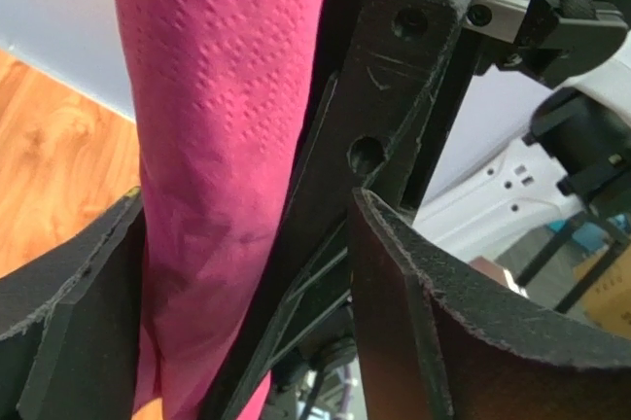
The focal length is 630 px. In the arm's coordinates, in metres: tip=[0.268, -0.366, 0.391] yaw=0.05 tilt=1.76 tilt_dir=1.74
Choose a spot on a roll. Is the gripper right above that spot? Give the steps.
Roll: at (224, 17)
Spot straight below the gripper: below the picture
Offset right in the picture ≈ -0.037 m
Offset up in the picture ≈ -0.026 m, after correcting for the viewing angle (in raw pixels, the point is above the landing spot)
Picture right, in the arm's axes = (cos(yaw), sin(yaw)) = (cos(0.05), sin(0.05)) = (0.999, 0.050)
Picture up, in the arm's axes = (-sin(yaw), cos(yaw)) = (-0.050, 0.999)
Move = offset right * picture right + offset up * picture up = -0.037 * (0.999, 0.050) + (-0.026) * (-0.050, 0.999) = (-0.036, -0.028) m
New position = tip + move = (0.268, -0.366) + (-0.036, -0.028) = (0.232, -0.394) m
Distance to move = sqrt((-0.036)^2 + (-0.028)^2) = 0.046 m
Lined up (within 0.02 m)? 0.046 >= 0.02, so no
